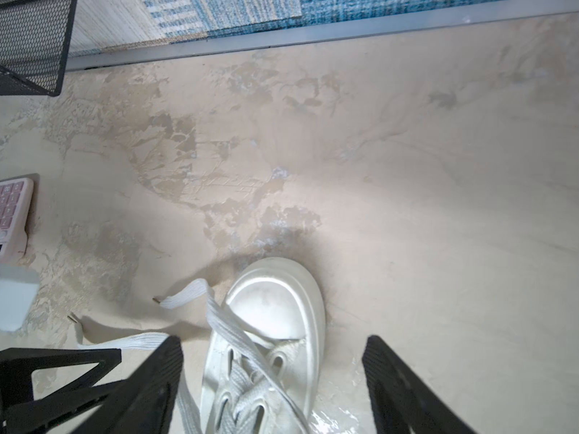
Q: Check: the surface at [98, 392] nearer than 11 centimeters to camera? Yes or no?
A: no
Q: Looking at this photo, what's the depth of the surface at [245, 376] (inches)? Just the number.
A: 6.9
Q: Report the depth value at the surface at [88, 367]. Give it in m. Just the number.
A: 0.272
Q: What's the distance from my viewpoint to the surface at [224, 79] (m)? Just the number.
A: 0.290
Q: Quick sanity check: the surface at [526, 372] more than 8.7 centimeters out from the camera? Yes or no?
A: yes
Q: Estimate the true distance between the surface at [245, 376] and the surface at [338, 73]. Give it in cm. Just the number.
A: 27.4
